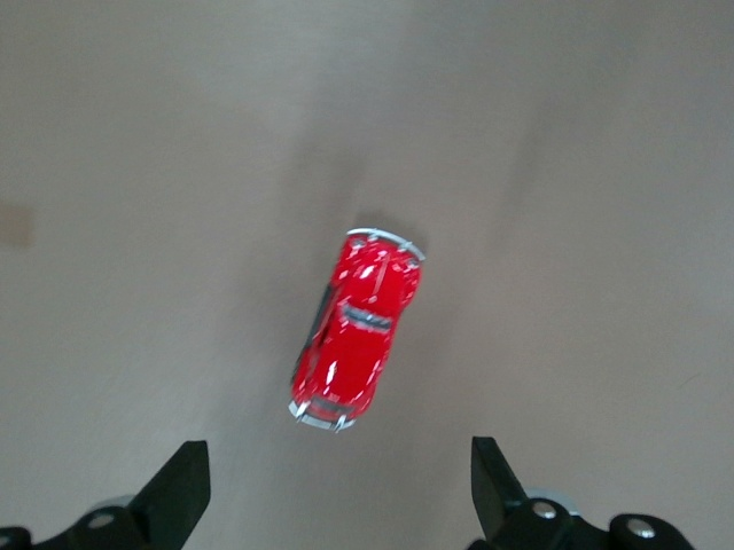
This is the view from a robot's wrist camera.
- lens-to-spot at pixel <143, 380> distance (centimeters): 25
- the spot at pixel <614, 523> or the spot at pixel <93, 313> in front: spot at pixel <614, 523>
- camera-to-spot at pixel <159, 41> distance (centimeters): 22
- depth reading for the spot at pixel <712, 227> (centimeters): 27
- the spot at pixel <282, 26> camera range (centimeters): 22
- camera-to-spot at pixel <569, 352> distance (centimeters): 28
